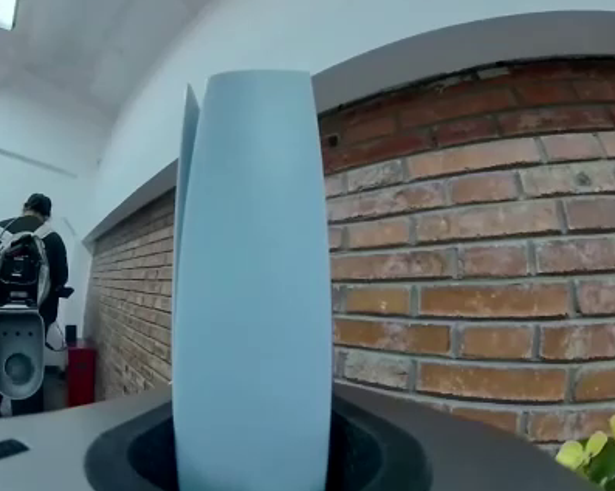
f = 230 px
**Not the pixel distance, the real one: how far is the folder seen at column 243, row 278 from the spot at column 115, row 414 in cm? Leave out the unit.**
6.6

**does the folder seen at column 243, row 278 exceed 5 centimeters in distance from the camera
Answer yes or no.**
yes

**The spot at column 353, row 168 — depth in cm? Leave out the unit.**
47.6

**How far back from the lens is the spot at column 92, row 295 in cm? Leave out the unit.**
142.6

